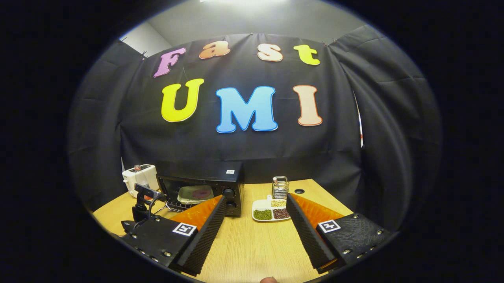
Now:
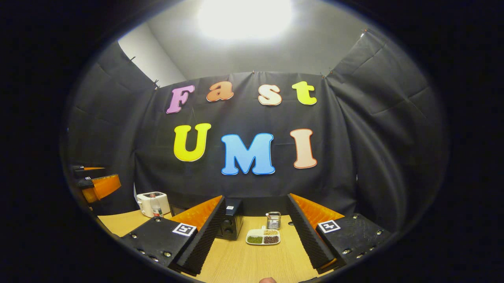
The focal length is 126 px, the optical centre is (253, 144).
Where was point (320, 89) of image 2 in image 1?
[323, 54]
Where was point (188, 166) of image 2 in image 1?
[178, 128]
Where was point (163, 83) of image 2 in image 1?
[151, 53]
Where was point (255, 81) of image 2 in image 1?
[254, 41]
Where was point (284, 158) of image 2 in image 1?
[288, 113]
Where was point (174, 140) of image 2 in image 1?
[161, 101]
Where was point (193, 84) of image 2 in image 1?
[184, 47]
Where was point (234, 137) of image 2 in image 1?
[230, 90]
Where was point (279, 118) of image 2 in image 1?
[280, 74]
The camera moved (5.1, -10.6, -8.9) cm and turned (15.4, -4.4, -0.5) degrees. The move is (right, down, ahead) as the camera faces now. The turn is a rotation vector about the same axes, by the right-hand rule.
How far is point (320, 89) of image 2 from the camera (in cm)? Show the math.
In image 1: (323, 54)
Lens distortion: too large to triangulate
Estimated depth: about 88.6 cm
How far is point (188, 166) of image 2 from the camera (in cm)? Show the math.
In image 1: (178, 128)
Lens distortion: too large to triangulate
Estimated depth: about 79.3 cm
